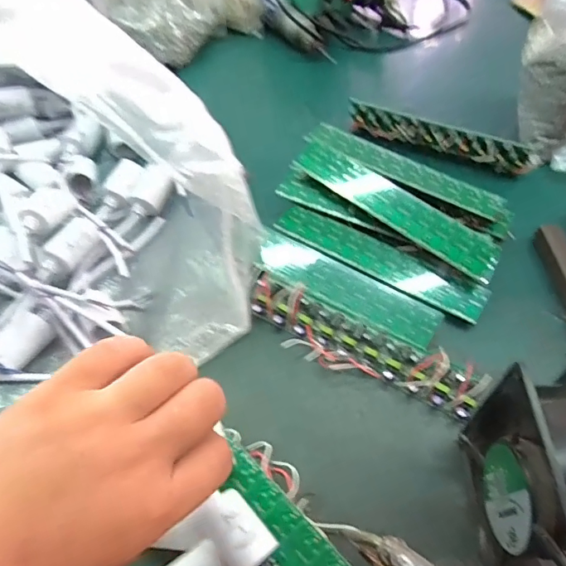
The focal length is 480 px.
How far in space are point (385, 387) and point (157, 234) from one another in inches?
10.22

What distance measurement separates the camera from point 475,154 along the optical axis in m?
0.529

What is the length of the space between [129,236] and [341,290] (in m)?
0.206

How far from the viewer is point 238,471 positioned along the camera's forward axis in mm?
320

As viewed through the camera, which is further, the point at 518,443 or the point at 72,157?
the point at 72,157

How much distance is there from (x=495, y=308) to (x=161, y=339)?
0.959 feet

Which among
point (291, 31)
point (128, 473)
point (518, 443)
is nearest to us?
point (128, 473)

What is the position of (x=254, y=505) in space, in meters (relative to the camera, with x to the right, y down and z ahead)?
(-0.018, 0.147, 0.307)

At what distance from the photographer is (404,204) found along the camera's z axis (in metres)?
0.435

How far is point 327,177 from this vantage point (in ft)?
1.509

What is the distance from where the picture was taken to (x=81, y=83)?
0.286 meters

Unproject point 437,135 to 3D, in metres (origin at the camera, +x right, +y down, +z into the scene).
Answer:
(0.172, -0.160, 0.529)

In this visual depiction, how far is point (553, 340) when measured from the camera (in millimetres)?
388

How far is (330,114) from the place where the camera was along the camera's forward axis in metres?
0.769

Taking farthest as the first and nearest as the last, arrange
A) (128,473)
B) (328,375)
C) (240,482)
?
(328,375) > (240,482) > (128,473)

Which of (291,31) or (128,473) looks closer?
(128,473)

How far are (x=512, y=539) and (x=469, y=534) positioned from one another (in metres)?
0.058

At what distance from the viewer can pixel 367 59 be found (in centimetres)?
73.6

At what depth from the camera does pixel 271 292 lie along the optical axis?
0.413m

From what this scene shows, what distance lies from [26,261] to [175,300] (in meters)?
0.118

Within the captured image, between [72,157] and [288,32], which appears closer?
[72,157]

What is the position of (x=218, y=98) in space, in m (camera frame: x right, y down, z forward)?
(-0.098, -0.290, 0.807)

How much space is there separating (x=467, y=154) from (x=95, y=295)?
0.410 metres
